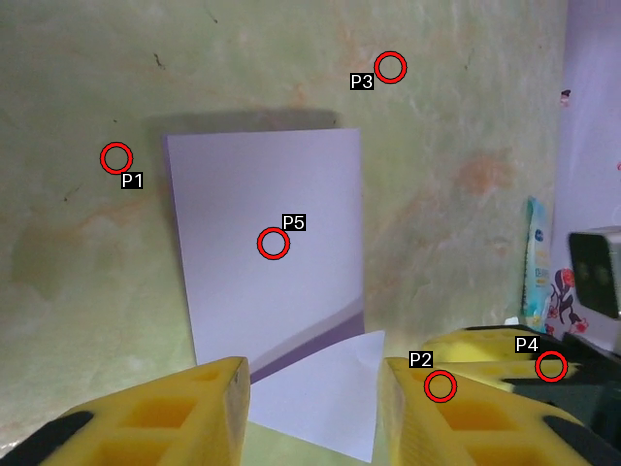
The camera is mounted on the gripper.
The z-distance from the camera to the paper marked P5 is 6.6 inches.
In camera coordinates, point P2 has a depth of 2.9 inches.
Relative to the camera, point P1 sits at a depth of 4.7 inches.
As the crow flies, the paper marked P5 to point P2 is 4.2 inches.
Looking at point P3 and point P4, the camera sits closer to point P4.
